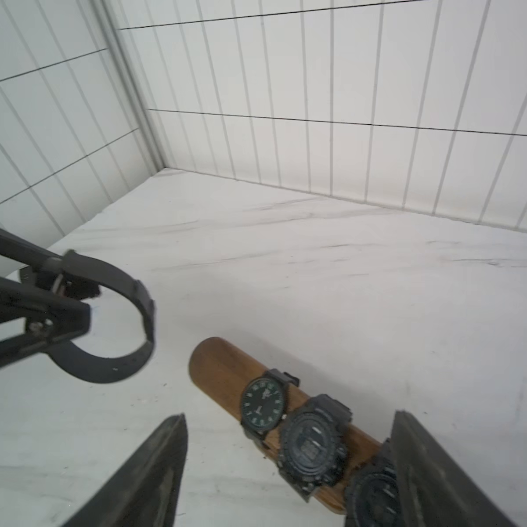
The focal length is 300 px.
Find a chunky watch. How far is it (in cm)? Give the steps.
Location: (265, 394)
Endpoints: (242, 394), (284, 415)
Apparent size = sqrt((284 - 242)^2 + (415 - 394)^2) = 47 px
True size: about 4.2 cm
Distance = focal length * true size / apparent size = 300 * 4.2 / 47 = 26.8 cm
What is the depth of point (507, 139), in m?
0.45
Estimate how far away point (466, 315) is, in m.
0.40
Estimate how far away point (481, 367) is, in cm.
34.9
